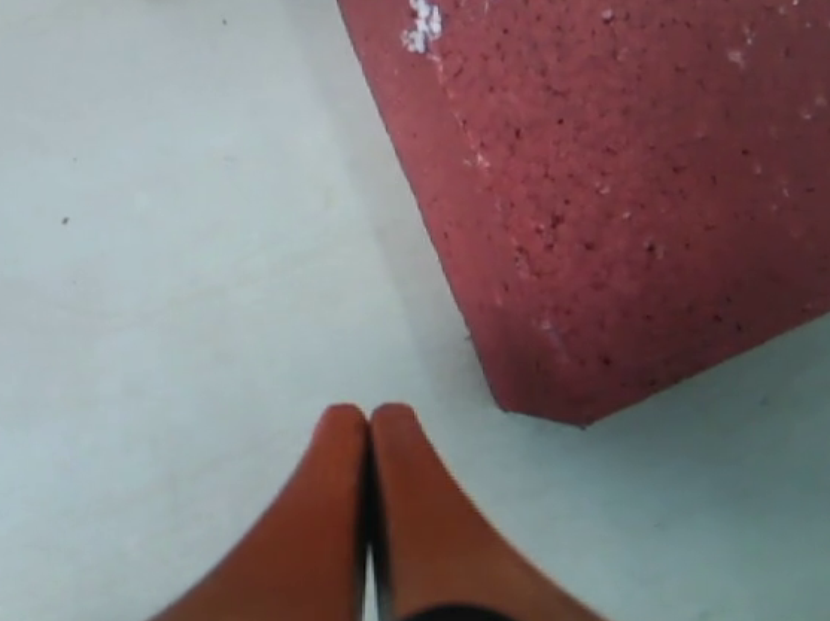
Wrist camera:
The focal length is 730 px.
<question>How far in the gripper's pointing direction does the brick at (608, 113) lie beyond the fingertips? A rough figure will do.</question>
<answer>Roughly 6 centimeters.</answer>
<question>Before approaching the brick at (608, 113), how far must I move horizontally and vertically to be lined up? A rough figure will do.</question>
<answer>Jog 5 centimeters right and 5 centimeters up.</answer>
